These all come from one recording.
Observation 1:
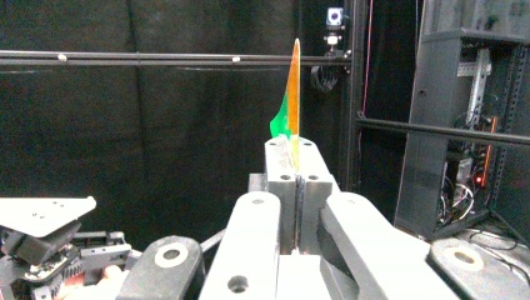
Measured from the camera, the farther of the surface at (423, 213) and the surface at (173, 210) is the surface at (423, 213).
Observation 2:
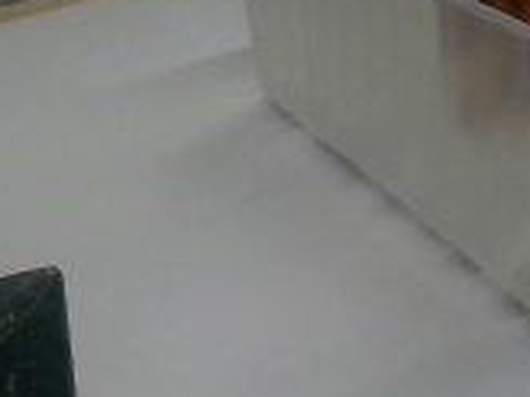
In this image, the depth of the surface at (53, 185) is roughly 0.30 m.
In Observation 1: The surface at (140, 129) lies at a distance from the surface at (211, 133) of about 0.29 m.
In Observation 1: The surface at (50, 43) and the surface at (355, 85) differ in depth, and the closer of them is the surface at (50, 43).
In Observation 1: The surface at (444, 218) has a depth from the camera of 1.58 m.
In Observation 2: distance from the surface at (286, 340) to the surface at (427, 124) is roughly 0.08 m
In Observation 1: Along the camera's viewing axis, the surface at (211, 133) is 1.22 m out.
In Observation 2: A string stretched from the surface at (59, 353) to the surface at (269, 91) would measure 0.25 m.
